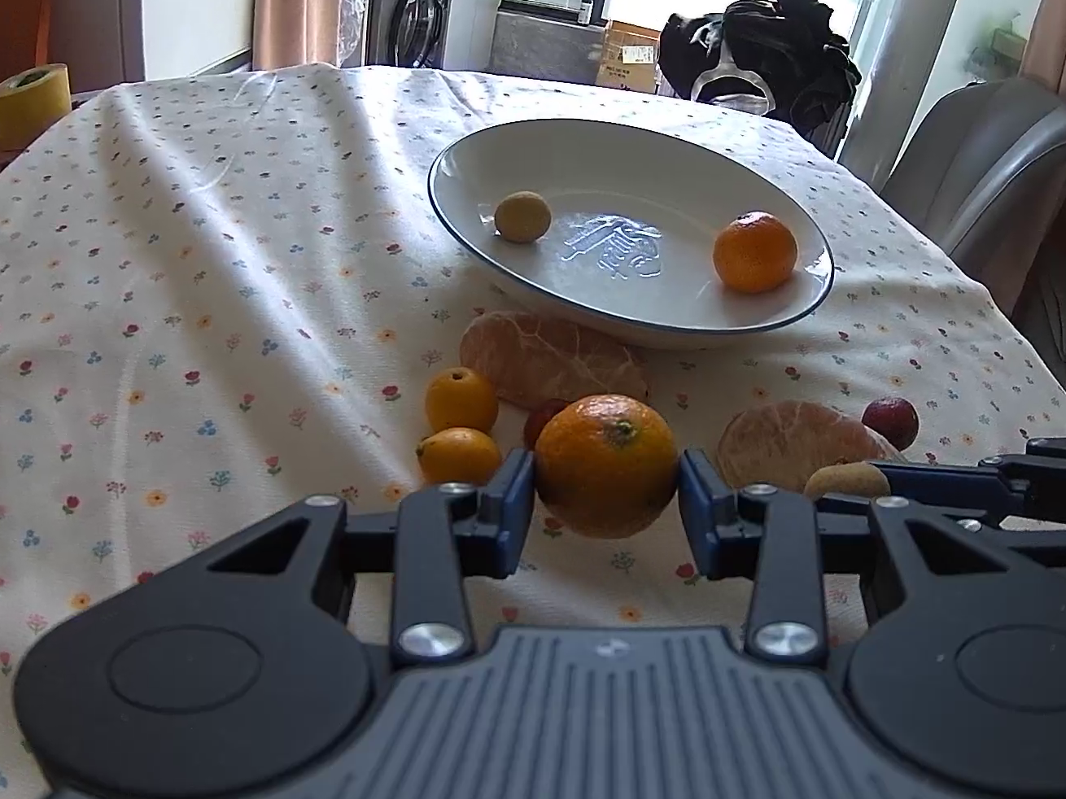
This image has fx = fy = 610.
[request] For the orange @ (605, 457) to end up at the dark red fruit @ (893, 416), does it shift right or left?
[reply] right
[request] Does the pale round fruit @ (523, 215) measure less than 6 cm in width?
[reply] Yes.
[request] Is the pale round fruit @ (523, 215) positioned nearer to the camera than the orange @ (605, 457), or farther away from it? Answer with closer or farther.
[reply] farther
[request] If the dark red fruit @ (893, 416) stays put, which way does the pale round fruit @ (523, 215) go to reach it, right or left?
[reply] right
